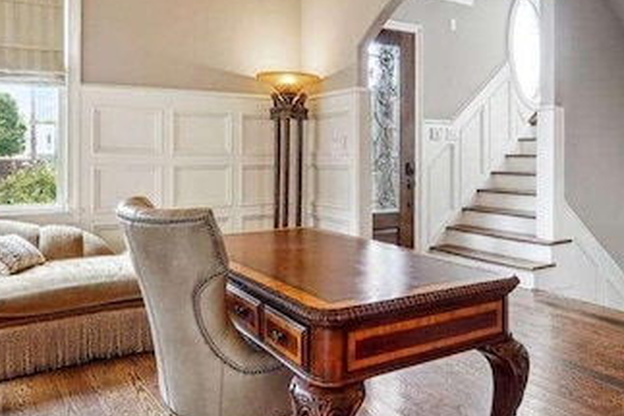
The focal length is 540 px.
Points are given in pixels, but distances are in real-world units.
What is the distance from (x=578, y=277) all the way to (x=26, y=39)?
16.6ft

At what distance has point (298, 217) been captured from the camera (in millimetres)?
5067

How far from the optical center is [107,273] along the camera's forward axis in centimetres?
341

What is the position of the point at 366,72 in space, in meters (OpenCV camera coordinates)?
(0.47, -1.16, 4.52)

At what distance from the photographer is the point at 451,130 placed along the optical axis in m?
5.85

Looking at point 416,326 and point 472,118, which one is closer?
point 416,326

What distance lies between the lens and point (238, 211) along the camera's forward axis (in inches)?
202

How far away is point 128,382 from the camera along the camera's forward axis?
10.1ft

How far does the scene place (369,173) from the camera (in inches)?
180

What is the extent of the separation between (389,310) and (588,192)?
4.36 meters

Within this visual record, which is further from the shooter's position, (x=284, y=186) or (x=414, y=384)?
(x=284, y=186)

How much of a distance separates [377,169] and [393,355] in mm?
4301

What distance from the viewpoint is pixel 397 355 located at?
4.94 feet

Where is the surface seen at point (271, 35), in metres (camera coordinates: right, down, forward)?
(-0.37, -1.66, 5.15)

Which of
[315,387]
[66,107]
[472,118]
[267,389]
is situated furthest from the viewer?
[472,118]

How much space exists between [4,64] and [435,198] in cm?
409

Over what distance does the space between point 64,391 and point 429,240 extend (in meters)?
3.77

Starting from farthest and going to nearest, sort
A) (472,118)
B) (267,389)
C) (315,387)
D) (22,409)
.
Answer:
1. (472,118)
2. (22,409)
3. (267,389)
4. (315,387)

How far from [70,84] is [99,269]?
1760 millimetres

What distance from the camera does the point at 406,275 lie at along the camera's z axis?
1736 mm

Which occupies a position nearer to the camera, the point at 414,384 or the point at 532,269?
the point at 414,384

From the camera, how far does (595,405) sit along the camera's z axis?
2620mm

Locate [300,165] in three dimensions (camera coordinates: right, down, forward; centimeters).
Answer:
(-9, -40, 500)
